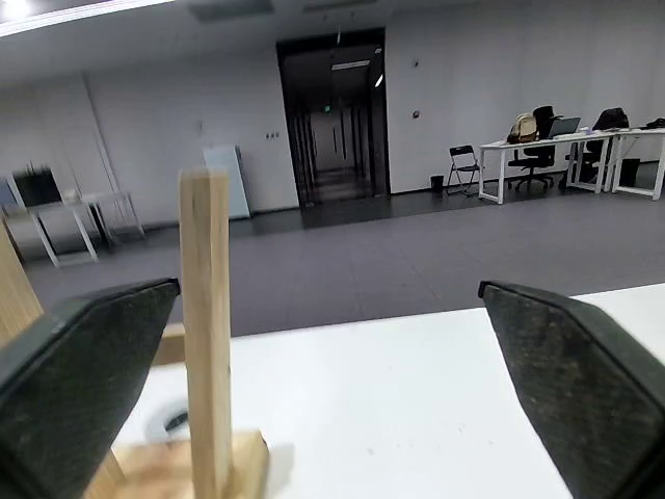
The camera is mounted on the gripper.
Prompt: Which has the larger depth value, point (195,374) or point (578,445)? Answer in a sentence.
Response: Point (195,374) is farther.

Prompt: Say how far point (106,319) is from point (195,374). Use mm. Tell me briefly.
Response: Roughly 140 mm.

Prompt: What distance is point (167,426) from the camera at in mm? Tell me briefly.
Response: Roughly 326 mm from the viewpoint.

